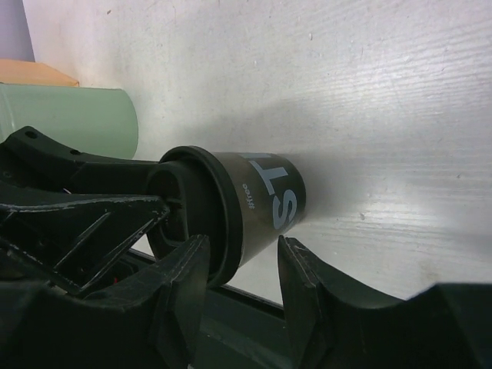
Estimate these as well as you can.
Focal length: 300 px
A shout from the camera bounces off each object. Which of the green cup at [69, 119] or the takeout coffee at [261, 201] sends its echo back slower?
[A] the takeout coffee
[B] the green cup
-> [B] the green cup
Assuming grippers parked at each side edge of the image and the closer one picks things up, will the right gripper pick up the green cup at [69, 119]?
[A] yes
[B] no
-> [B] no
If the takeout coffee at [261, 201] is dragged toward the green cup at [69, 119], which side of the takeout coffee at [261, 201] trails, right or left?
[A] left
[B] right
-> [B] right
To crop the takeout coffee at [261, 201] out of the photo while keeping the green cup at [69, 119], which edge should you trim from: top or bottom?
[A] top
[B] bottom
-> [B] bottom
